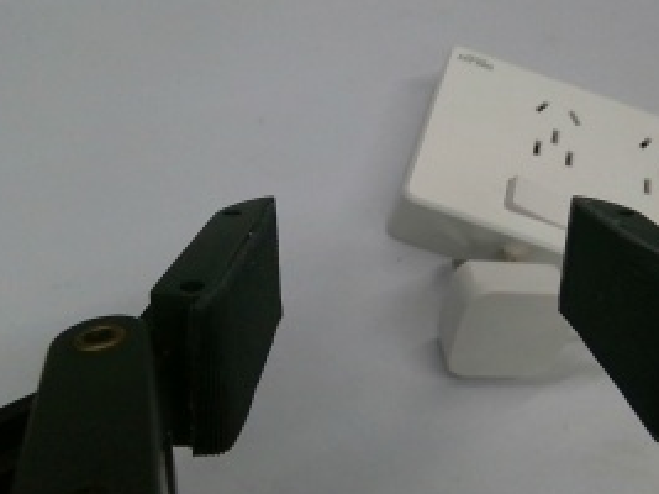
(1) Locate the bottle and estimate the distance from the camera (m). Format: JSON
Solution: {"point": null, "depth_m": null}
(2) Could you estimate how far point (339, 490) is from the camera? I need it in m. Format: JSON
Solution: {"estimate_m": 0.15}
(3) Give the pixel coordinates of the plug. Format: JSON
Solution: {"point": [507, 319]}
(4) Does this frame include the strip? Format: JSON
Solution: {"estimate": true}
